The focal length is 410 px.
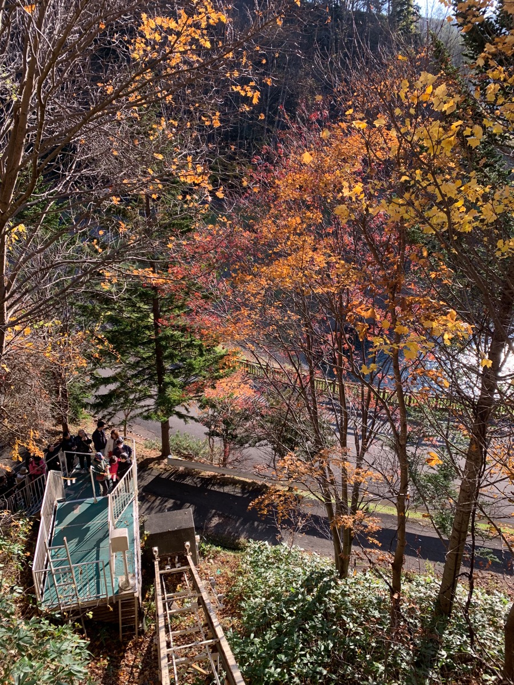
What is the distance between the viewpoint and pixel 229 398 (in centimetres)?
1426

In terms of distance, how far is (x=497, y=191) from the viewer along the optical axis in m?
4.34

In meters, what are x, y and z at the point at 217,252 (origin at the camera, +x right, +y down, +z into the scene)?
(-1.03, -2.33, 10.70)

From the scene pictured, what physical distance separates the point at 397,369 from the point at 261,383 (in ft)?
18.3

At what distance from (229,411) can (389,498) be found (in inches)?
368

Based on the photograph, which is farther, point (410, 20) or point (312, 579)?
point (410, 20)

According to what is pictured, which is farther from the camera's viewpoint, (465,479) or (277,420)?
(277,420)

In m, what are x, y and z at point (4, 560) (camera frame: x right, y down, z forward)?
(-4.45, 3.85, 7.29)

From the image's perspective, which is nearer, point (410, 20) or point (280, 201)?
point (280, 201)

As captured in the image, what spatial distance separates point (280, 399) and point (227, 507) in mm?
6022

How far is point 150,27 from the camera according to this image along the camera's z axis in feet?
16.6

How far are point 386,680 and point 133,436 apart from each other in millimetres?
14346

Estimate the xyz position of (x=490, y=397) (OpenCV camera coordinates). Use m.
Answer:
(2.25, 0.52, 3.97)

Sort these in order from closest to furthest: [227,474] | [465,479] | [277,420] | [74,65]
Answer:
[465,479] < [74,65] < [277,420] < [227,474]

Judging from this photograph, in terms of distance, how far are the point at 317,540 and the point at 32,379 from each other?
8601 mm

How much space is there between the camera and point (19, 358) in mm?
8047

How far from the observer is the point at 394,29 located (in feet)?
22.5

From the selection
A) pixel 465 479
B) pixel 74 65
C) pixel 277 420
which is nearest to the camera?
pixel 465 479

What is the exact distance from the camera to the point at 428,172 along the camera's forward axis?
3.90 meters

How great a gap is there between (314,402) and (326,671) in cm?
412

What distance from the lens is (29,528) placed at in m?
8.84

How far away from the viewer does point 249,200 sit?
13656 millimetres

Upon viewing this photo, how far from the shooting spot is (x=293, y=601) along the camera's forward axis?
262 inches
